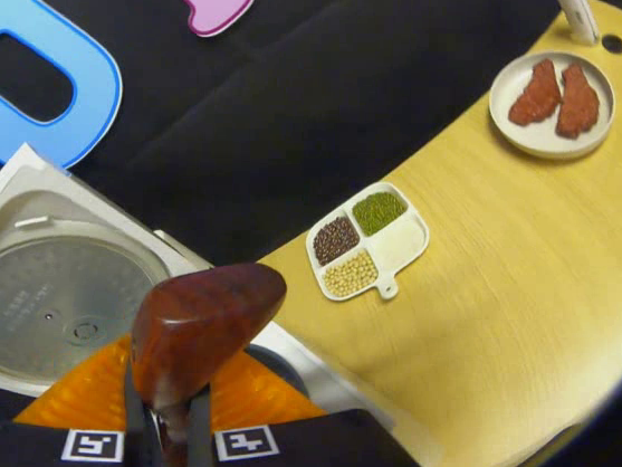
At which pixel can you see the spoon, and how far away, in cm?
(197, 335), 7.7 cm

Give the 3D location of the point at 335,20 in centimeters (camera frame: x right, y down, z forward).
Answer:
(6.6, -33.4, 43.8)

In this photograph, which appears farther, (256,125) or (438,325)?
(256,125)

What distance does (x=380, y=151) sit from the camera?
0.61 meters

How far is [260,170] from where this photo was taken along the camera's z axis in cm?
55.4

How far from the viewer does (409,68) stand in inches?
20.78

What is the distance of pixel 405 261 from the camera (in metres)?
0.43

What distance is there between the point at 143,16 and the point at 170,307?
45.9cm

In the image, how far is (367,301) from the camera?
1.447 feet

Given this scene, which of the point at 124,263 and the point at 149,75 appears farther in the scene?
the point at 149,75

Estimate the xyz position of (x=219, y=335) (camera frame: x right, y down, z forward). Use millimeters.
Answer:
(-20, 28, 80)

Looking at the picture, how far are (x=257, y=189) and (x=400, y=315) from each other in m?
0.32

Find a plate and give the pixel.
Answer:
[552, 103]

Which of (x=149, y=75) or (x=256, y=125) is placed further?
(x=256, y=125)

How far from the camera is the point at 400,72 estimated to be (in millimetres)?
526

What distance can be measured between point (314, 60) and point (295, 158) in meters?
0.17

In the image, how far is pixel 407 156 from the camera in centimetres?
64.3

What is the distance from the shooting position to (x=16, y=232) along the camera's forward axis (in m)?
0.17

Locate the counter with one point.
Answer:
[518, 302]

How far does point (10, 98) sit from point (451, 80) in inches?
29.13
